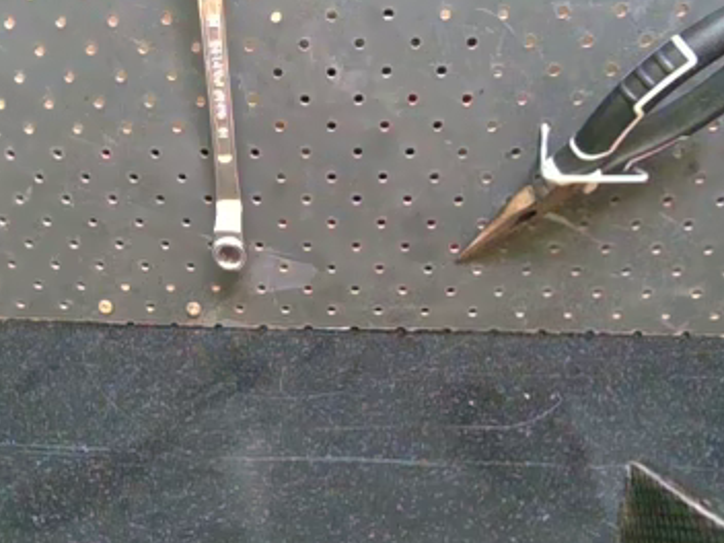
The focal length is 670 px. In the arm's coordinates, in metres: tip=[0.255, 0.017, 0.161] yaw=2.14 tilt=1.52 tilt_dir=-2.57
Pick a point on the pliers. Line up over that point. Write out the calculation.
Pliers: pixel (634, 107)
Spot straight below the gripper: below the picture
Gap right in the picture ~ 0.131 m
Gap up in the picture ~ 0.213 m
Picture right, in the arm's axes = (cos(yaw), sin(yaw)) = (cos(2.14), sin(2.14)) = (-0.539, 0.842)
Picture up, in the arm's axes = (-sin(yaw), cos(yaw)) = (-0.842, -0.539)
Move = gap right * picture right + gap up * picture up = 0.131 * (-0.539, 0.842) + 0.213 * (-0.842, -0.539) = (-0.250, -0.005) m
New position = tip + move = (0.255, 0.017) + (-0.250, -0.005) = (0.005, 0.012) m
Distance to move = sqrt((-0.250)**2 + (-0.005)**2) = 0.250 m
Lined up to begin with (within 0.02 m)? 0.250 >= 0.02, so no
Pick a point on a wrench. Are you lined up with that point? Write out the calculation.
Wrench: pixel (219, 77)
Spot straight below the gripper: below the picture
Gap right in the picture ~ -0.047 m
Gap up in the picture ~ 0.253 m
Picture right, in the arm's axes = (cos(yaw), sin(yaw)) = (cos(2.14), sin(2.14)) = (-0.539, 0.842)
Picture up, in the arm's axes = (-sin(yaw), cos(yaw)) = (-0.842, -0.539)
Move = gap right * picture right + gap up * picture up = -0.047 * (-0.539, 0.842) + 0.253 * (-0.842, -0.539) = (-0.188, -0.176) m
New position = tip + move = (0.255, 0.017) + (-0.188, -0.176) = (0.067, -0.159) m
Distance to move = sqrt((-0.188)**2 + (-0.176)**2) = 0.258 m
Lined up (within 0.02 m)? 0.258 >= 0.02, so no
